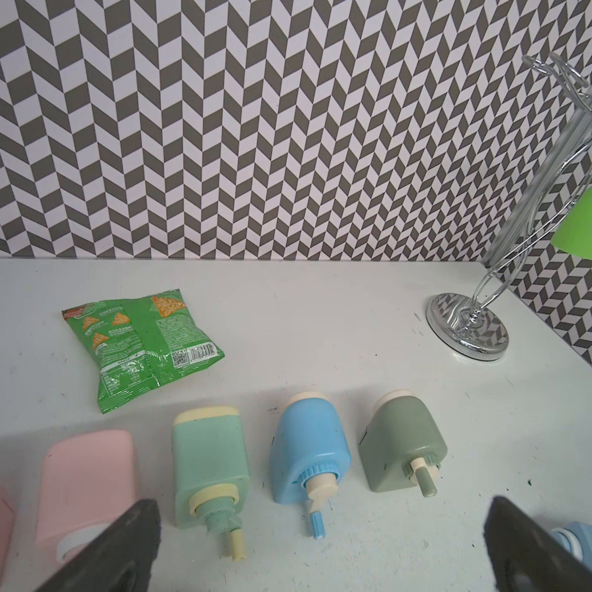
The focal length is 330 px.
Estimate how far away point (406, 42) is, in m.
0.468
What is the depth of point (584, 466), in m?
0.442
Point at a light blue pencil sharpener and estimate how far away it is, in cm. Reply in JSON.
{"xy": [311, 457], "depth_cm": 26.7}
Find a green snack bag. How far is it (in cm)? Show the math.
Pixel: (143, 338)
Edge pixels: (128, 299), (163, 384)
Apparent size = √((163 - 128)² + (384 - 299)²) = 92 px
Real size ≈ 10.9 cm
Distance from the camera = focal length · real size / apparent size = 330 · 10.9 / 92 = 39.1 cm
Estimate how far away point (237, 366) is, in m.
0.421
